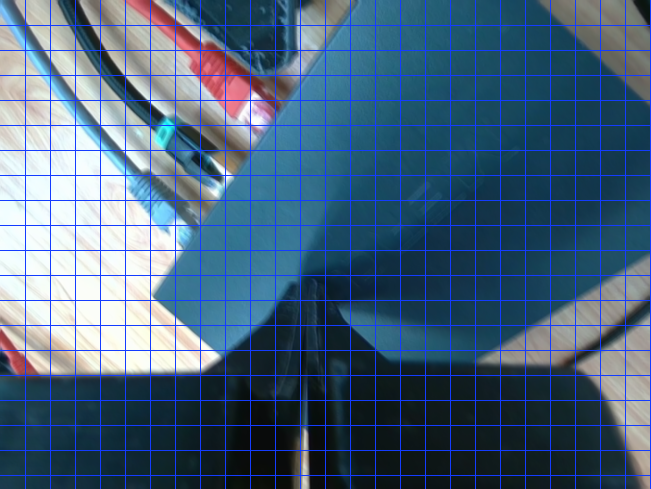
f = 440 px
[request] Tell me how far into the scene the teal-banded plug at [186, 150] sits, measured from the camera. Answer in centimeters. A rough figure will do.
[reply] 15
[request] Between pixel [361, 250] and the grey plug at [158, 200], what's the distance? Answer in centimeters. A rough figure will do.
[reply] 8
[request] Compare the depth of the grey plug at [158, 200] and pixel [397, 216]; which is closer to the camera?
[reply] pixel [397, 216]
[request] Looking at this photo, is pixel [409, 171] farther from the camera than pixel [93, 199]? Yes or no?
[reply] no
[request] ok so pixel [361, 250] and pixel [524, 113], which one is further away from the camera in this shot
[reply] pixel [361, 250]
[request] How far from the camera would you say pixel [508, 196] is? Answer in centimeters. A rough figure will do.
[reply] 12
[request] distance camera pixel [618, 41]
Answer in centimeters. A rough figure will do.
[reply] 12
